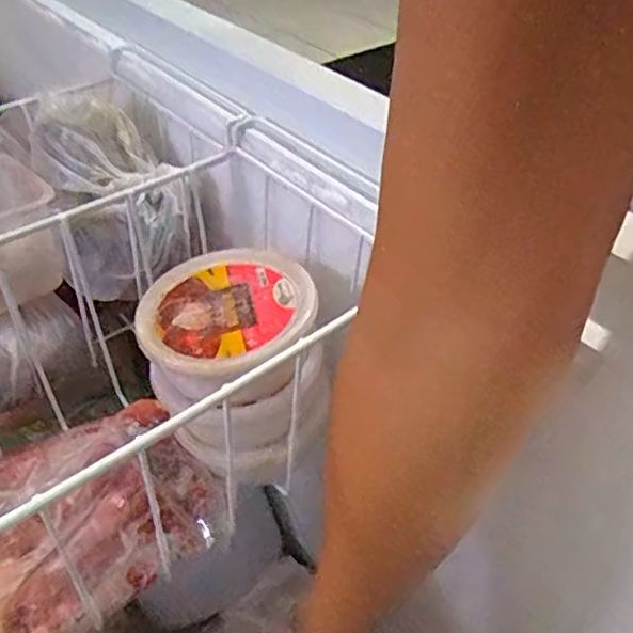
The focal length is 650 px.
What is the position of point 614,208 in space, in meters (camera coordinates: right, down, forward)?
(0.114, -0.041, 0.250)

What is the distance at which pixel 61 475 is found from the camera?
432 mm

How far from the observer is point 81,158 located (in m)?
0.50

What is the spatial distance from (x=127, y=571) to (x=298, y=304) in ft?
0.65

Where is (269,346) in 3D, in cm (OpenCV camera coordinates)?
(-2.9, 1.8, 39.1)

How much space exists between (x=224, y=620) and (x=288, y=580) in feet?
0.27

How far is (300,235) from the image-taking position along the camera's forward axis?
0.47 m

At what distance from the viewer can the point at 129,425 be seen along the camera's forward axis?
0.48m

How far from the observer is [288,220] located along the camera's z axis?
47.6 cm

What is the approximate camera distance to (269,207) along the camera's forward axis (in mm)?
485

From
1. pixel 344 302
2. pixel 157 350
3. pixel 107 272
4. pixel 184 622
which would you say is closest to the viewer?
pixel 157 350

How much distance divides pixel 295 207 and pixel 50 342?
0.739 ft

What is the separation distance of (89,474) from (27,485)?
0.18 meters

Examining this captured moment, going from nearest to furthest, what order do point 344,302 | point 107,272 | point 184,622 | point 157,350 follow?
point 157,350, point 344,302, point 107,272, point 184,622

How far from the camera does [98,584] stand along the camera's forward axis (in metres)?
0.39

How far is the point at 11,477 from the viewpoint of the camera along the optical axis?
1.458ft

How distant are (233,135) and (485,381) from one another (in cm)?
30.1

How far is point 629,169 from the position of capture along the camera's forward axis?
0.24 meters

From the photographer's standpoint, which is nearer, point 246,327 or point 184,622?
point 246,327

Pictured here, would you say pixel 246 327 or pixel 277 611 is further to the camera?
pixel 277 611

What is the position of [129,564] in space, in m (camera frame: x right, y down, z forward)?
(-0.116, 0.154, 0.398)

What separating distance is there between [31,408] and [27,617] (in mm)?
187
